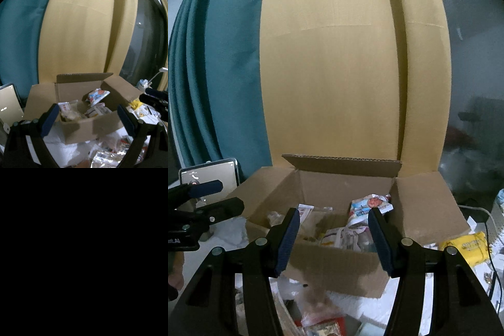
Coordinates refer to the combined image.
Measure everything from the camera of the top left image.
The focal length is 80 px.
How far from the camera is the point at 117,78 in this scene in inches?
16.84

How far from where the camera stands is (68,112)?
9.39 inches

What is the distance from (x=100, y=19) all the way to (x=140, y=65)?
729mm

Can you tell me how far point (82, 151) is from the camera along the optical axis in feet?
0.65

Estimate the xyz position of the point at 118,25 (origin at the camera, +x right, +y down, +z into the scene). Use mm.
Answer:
(160, -273, 271)

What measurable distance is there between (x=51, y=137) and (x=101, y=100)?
1.088 ft

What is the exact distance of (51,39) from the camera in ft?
0.78

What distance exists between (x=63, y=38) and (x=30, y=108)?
0.869 ft

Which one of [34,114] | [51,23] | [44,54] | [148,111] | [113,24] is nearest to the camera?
[34,114]

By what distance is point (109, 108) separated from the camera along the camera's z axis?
0.39m

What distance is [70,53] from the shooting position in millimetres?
303

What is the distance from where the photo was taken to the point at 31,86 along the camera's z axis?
31.8 centimetres

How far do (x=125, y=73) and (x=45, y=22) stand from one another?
81.3 centimetres

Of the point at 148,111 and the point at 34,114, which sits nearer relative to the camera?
the point at 34,114

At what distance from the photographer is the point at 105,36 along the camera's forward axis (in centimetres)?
31.8

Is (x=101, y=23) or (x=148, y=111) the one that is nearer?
(x=101, y=23)

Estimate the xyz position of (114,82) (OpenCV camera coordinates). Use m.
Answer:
(0.164, -0.007, 0.405)
